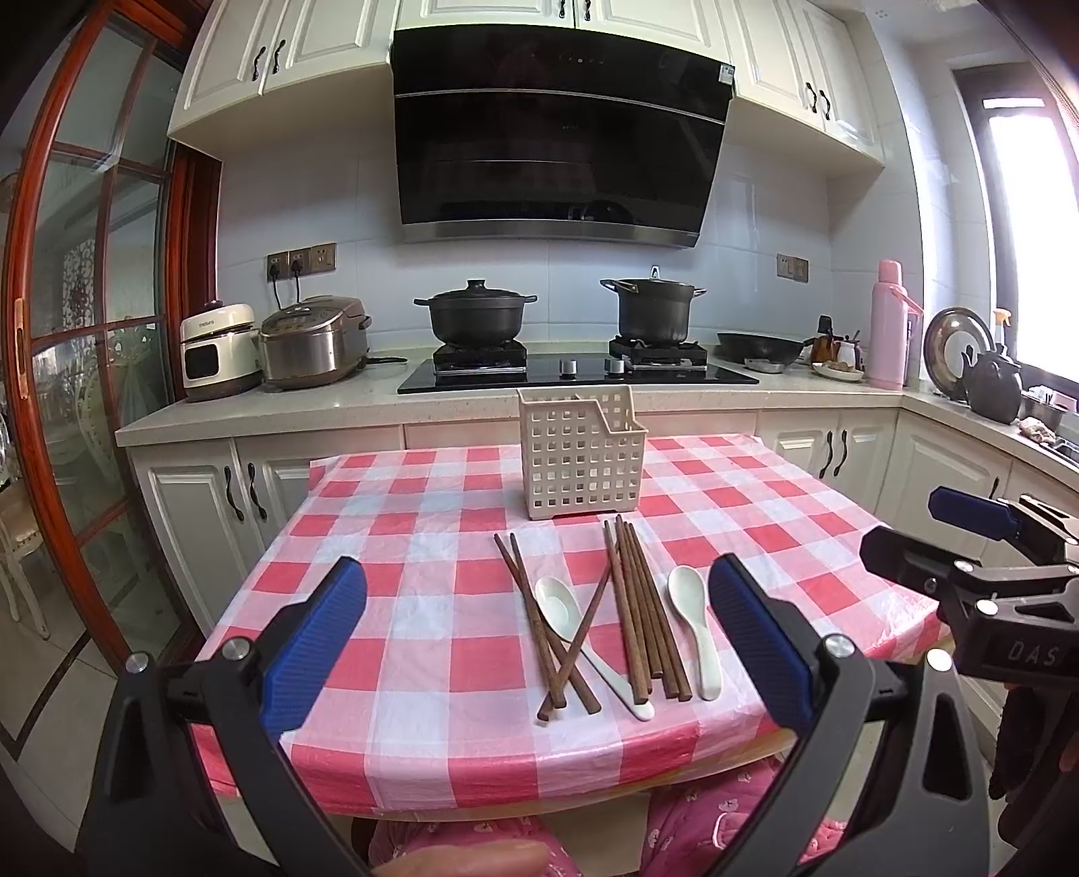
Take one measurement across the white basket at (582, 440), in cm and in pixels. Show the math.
Actual span ≈ 14.5 cm
Opposite edges: (521, 454), (643, 448)
Apparent span = √((643 − 521)² + (454 − 448)²) = 122 px
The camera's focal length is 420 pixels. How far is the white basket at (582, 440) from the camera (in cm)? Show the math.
Depth = focal length × actual span ÷ apparent span = 420 × 14.5 ÷ 122 = 49.9 cm
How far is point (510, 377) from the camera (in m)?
0.864
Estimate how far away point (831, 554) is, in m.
0.384
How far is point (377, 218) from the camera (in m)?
1.090
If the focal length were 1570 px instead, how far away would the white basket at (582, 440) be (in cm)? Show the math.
Depth = focal length × actual span ÷ apparent span = 1570 × 14.5 ÷ 122 = 186.6 cm
